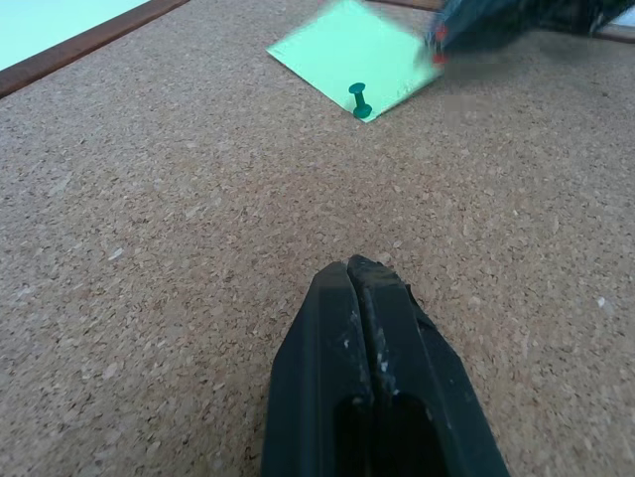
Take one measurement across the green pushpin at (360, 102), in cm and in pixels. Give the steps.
Physical size ≈ 1.4 cm
Endpoints: (357, 82), (363, 118)
Size in pixels = sqrt((363 - 357)^2 + (118 - 82)^2) = 36 px
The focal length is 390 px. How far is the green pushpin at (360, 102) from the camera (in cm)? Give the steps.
Distance = focal length * physical size / size in pixels = 390 * 1.4 / 36 = 15.2 cm
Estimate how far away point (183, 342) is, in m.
0.095
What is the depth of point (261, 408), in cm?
8.5
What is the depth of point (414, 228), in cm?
11.9
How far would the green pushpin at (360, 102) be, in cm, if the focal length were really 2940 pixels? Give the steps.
Distance = focal length * physical size / size in pixels = 2940 * 1.4 / 36 = 114.3 cm
